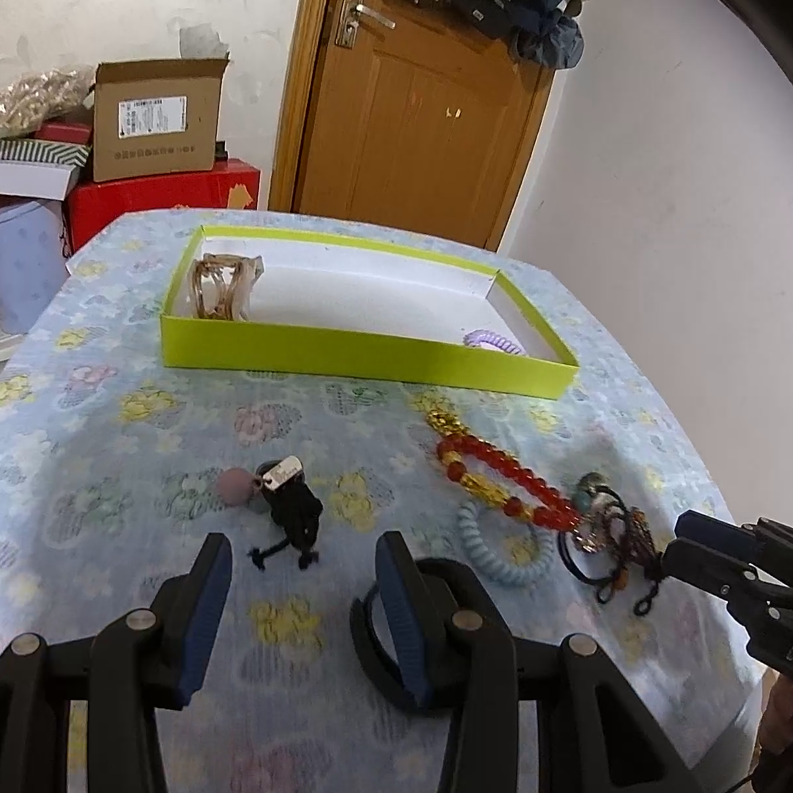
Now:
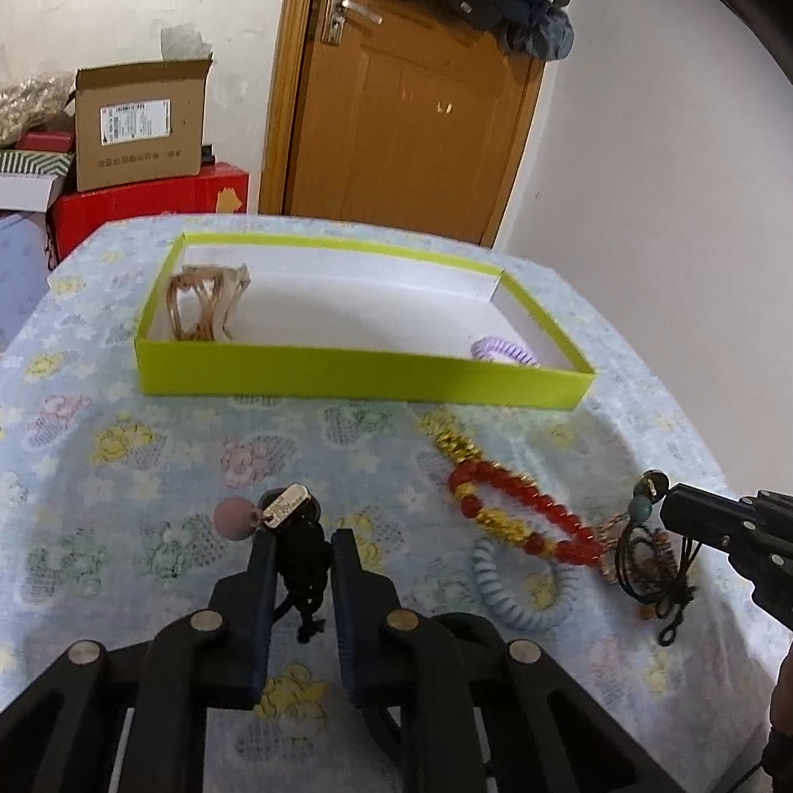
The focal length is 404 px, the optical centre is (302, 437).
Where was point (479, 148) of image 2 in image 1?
[486, 153]
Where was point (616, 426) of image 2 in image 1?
[599, 416]
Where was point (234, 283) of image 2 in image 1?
[252, 270]
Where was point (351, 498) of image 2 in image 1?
[348, 459]
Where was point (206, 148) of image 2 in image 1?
[220, 144]
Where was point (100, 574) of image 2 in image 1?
[123, 516]
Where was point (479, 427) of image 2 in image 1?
[467, 408]
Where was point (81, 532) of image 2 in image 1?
[107, 480]
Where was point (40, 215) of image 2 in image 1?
[57, 203]
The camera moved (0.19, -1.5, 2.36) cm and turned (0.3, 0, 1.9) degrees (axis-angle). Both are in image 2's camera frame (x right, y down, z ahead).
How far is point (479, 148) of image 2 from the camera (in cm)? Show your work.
In image 1: (486, 153)
Lens distortion: too large to triangulate
Estimated depth ≈ 94.2 cm
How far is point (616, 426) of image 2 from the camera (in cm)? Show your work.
In image 1: (599, 416)
Lens distortion: too large to triangulate
Estimated depth ≈ 23.4 cm
